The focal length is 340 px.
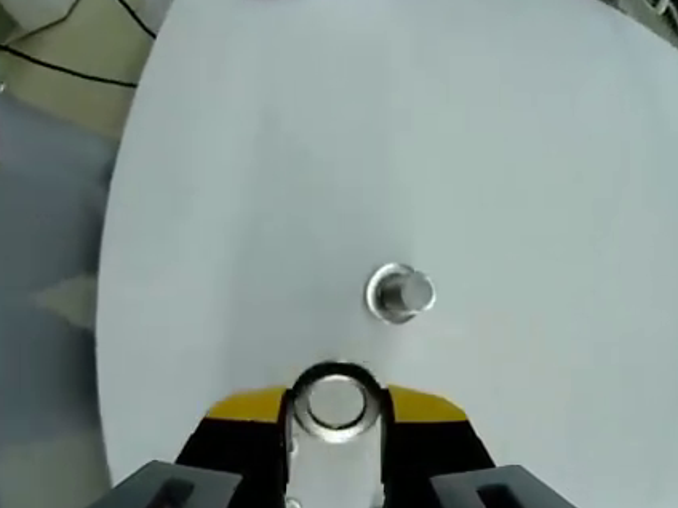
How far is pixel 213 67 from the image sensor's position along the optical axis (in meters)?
0.231

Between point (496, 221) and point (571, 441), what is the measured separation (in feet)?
0.635

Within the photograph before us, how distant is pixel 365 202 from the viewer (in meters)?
0.217

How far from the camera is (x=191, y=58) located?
0.232 meters

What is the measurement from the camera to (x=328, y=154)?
0.221 metres

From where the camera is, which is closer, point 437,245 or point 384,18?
point 437,245

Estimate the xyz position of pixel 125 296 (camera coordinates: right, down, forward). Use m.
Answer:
(-0.150, 0.031, 0.206)

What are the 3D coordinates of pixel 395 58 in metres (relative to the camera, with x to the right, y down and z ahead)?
(0.046, -0.153, 0.233)

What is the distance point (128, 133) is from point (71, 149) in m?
0.051

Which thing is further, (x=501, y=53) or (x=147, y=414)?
(x=501, y=53)

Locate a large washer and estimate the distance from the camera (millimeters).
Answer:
[335,371], 129 millimeters

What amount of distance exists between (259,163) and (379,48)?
0.443 ft

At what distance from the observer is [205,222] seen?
0.701 feet

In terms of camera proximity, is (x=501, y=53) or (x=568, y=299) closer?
(x=568, y=299)

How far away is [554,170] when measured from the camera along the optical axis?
8.82 inches

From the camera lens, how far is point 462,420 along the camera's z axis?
3.21 inches

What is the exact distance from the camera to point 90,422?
20.1cm

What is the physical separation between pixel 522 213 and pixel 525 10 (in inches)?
9.33
